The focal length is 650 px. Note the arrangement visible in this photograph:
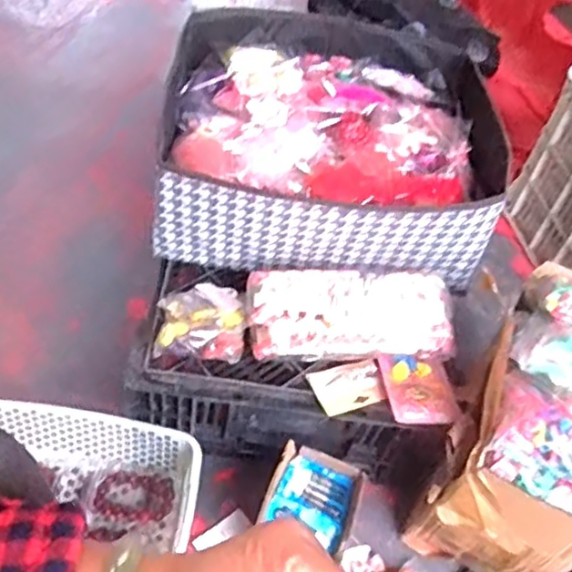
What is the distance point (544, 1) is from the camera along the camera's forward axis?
5.049 feet

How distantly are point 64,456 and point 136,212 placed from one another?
0.434m

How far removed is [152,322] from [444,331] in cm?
33.6

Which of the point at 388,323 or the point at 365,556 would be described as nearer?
the point at 388,323

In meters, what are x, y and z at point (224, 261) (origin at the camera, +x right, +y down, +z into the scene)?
(-0.076, -0.030, 0.803)

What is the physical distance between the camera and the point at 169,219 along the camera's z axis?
743 millimetres

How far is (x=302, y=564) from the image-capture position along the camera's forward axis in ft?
0.837

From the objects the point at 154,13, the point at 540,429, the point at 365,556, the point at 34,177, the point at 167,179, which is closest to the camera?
the point at 540,429

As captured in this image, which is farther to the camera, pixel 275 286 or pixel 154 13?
pixel 154 13

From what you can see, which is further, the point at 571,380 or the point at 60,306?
the point at 60,306

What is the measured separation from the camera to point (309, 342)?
71.0 cm

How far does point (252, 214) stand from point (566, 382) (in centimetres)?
36.2

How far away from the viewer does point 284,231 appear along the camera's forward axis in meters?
0.723

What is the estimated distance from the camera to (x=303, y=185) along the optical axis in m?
0.727

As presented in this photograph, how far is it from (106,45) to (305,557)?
1.421 meters

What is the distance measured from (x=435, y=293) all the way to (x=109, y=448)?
44.3 cm

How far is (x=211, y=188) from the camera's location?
679mm

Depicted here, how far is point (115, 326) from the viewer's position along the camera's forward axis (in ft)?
3.289

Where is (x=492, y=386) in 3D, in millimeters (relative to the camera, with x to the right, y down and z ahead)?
(205, 100, 642)

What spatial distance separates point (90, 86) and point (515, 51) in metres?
1.034

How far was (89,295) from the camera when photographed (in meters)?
1.027

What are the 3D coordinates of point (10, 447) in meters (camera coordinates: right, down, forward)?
(-0.160, 0.094, 0.375)

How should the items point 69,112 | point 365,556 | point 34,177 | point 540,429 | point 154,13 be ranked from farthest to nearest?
point 154,13 → point 69,112 → point 34,177 → point 365,556 → point 540,429
